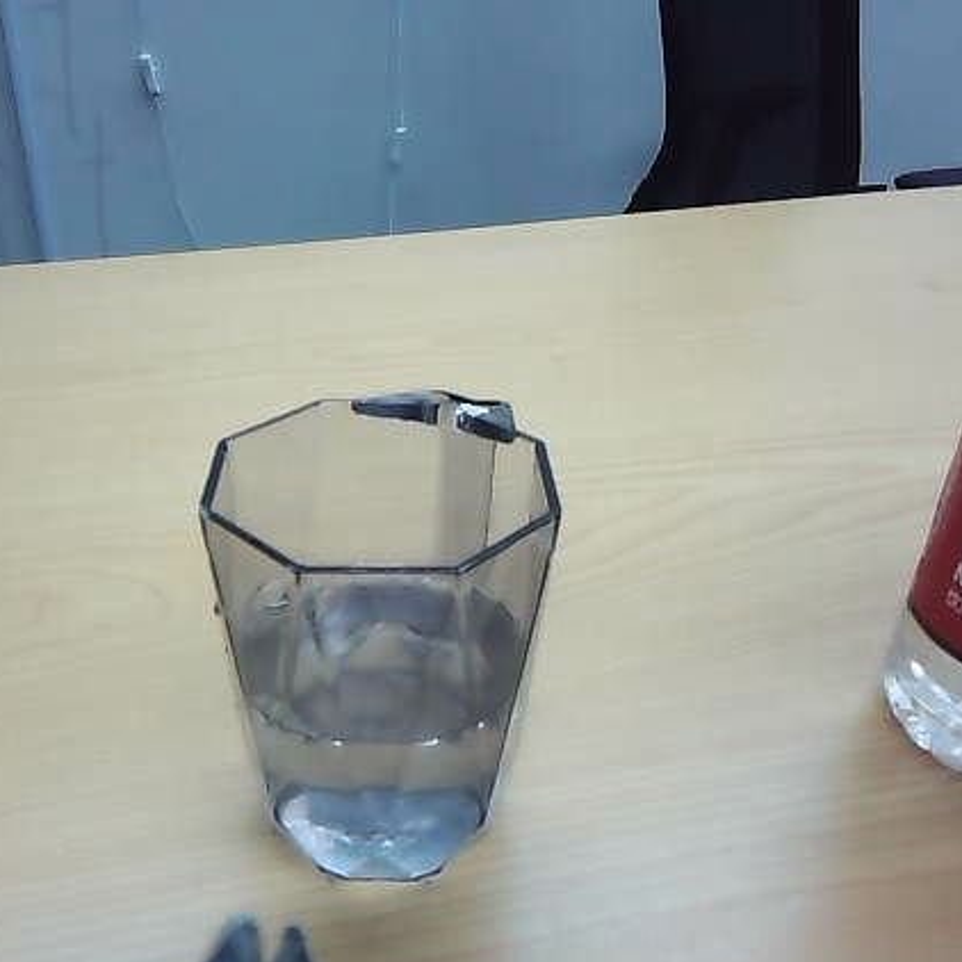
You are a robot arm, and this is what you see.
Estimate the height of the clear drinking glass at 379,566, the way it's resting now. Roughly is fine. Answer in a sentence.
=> As it sits, the clear drinking glass at 379,566 is 4 in tall.
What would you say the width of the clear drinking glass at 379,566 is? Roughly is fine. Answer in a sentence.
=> Side to side, the width of the clear drinking glass at 379,566 is about 3 in.
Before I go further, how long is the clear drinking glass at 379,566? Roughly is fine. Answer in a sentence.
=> Measured along its longest side, the clear drinking glass at 379,566 is about 5 in.
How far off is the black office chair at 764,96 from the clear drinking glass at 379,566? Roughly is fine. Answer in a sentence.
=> The Euclidean distance from the clear drinking glass at 379,566 to the black office chair at 764,96 measures 58 in.
